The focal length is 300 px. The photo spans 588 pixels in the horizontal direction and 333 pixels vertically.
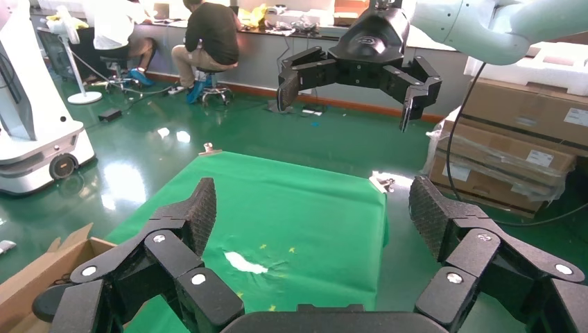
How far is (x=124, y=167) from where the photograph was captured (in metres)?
2.346

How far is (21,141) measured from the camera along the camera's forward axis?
78.73 inches

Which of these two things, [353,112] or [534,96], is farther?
[353,112]

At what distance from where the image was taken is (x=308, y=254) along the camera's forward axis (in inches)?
25.67

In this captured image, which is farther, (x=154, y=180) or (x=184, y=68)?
(x=184, y=68)

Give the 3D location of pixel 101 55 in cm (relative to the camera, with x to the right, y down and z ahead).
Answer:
(-244.3, -144.8, 378.1)

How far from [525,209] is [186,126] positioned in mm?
2832

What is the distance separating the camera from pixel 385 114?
3366mm

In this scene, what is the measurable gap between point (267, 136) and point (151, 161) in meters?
1.032

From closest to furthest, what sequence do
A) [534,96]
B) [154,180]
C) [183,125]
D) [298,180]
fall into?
[298,180]
[534,96]
[154,180]
[183,125]

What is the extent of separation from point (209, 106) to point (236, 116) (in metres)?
0.448

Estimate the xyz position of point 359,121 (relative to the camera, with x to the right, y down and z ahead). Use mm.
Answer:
(684, -512, 3191)

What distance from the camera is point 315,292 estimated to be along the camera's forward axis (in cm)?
57.5

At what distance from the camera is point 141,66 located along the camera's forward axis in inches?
156.04

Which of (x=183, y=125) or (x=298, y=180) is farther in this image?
(x=183, y=125)

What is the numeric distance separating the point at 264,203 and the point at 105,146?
2.415 meters

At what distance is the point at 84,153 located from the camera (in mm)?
2349

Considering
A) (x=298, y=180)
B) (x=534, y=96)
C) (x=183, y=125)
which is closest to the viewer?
(x=298, y=180)

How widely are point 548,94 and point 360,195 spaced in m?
1.408

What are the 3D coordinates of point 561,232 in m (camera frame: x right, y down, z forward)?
(1.584, 0.367, 1.772)

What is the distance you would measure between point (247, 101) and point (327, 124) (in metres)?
1.067

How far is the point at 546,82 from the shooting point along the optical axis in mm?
1597

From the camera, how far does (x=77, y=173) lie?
88.77 inches
